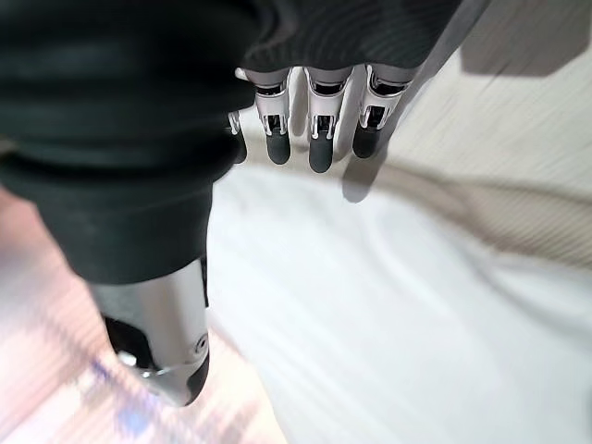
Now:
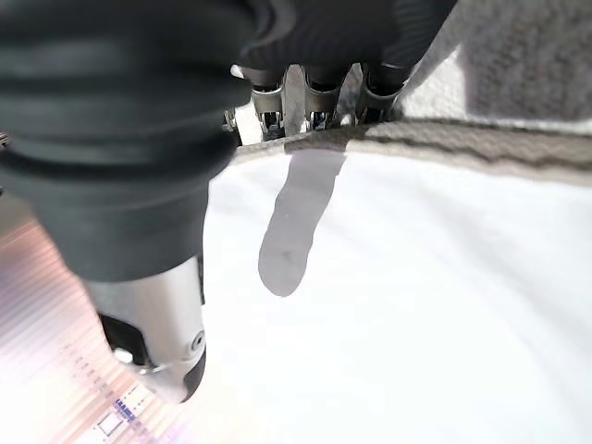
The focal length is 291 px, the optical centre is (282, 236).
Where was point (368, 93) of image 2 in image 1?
on the gripper
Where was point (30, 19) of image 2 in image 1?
on the gripper
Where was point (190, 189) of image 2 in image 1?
on the gripper
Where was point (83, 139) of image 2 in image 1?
on the gripper
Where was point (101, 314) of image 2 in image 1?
on the gripper
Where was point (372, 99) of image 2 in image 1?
on the gripper
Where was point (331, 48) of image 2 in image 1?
on the gripper
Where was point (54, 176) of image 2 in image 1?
on the gripper
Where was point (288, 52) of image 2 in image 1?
on the gripper
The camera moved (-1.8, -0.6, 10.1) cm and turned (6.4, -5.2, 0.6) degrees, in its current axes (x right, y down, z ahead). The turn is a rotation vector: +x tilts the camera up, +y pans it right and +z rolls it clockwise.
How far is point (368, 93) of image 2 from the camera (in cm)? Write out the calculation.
In image 1: it moves with the camera, so can't triangulate
Depth ≈ 10.9 cm
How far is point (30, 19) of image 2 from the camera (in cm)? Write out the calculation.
In image 1: it moves with the camera, so can't triangulate
Depth ≈ 3.8 cm
